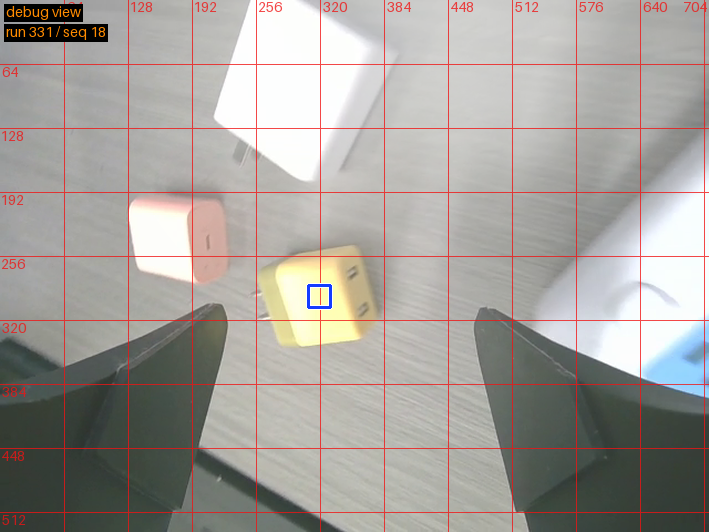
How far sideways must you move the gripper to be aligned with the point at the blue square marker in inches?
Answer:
0.5 inches to the left
